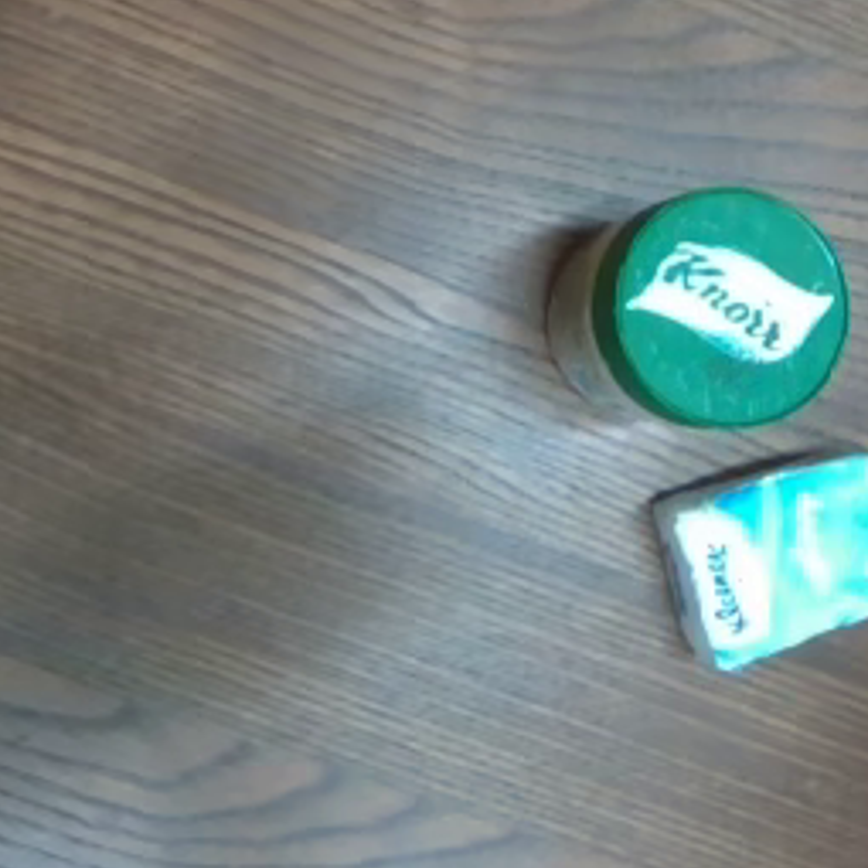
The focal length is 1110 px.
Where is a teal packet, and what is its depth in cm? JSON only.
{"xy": [791, 549], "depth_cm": 35.0}
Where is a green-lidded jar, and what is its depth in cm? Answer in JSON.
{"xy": [699, 318], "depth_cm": 29.4}
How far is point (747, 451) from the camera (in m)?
0.380
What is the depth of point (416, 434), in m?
0.370
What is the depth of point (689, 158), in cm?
38.6
